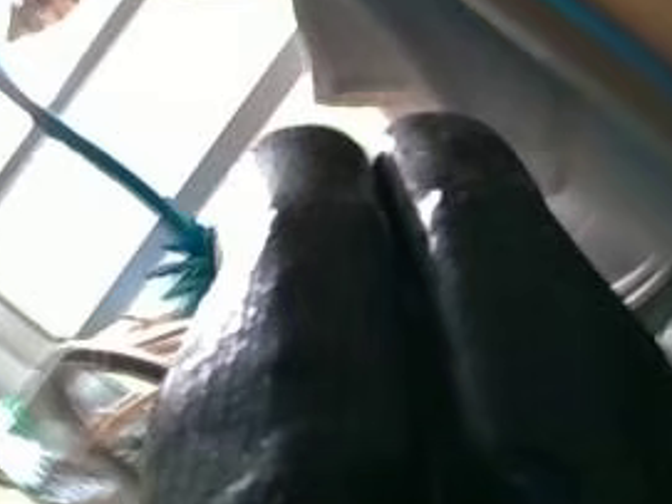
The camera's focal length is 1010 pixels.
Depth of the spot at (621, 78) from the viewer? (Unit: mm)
357 mm
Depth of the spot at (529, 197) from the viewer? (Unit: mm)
78 mm
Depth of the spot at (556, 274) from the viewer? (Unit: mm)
68 mm
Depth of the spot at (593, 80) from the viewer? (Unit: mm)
365 mm
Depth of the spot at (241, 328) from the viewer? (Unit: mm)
65 mm
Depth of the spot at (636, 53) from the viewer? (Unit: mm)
348 mm
